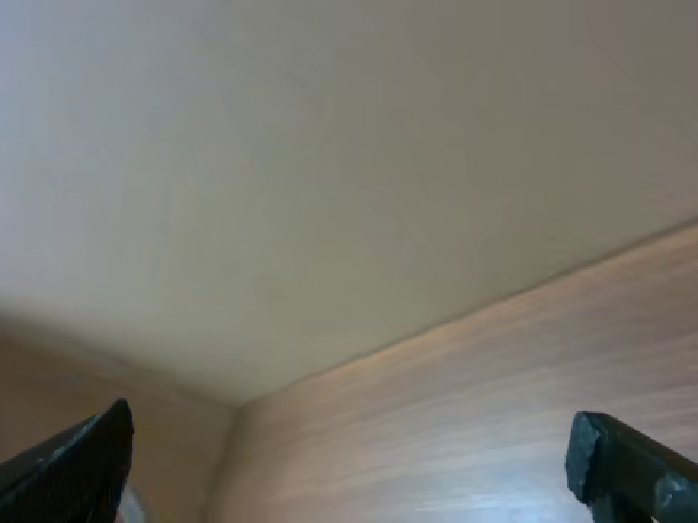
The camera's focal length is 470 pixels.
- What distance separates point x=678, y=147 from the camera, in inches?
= 13.6
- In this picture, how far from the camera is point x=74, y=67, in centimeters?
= 40.3
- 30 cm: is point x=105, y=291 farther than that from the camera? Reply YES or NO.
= YES
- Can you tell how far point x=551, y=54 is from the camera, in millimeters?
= 313
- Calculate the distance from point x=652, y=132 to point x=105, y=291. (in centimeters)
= 72.8
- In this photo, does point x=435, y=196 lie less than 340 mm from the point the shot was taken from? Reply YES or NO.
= NO
